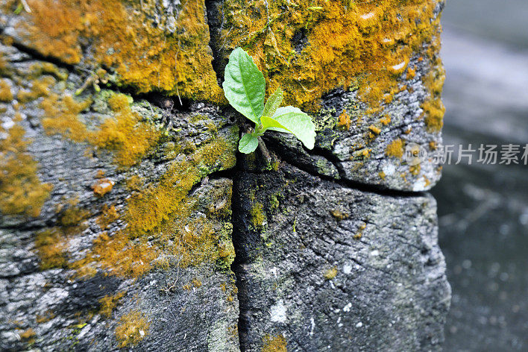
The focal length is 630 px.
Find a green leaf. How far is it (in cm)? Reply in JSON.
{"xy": [244, 85], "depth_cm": 26.8}
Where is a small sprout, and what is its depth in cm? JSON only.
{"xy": [255, 107], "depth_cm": 27.2}
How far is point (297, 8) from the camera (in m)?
0.283
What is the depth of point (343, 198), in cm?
31.0
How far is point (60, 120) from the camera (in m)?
0.233
